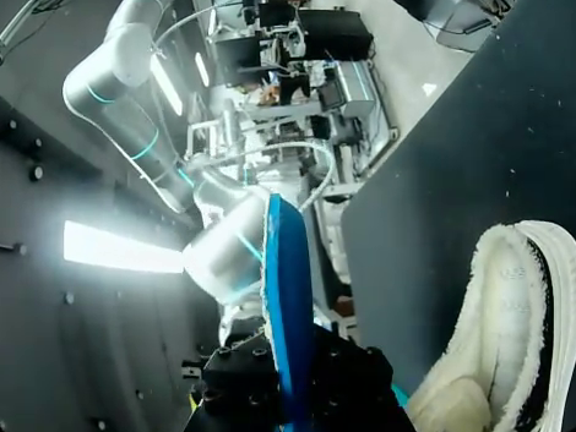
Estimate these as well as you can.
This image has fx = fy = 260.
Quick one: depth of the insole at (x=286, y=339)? Approximately 0.078 metres
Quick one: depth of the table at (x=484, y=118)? Approximately 0.146 metres
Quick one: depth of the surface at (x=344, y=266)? Approximately 1.239 metres
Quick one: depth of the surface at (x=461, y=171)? Approximately 0.190 metres
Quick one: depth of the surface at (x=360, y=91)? Approximately 1.724 metres
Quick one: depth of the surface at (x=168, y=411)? Approximately 3.195 metres
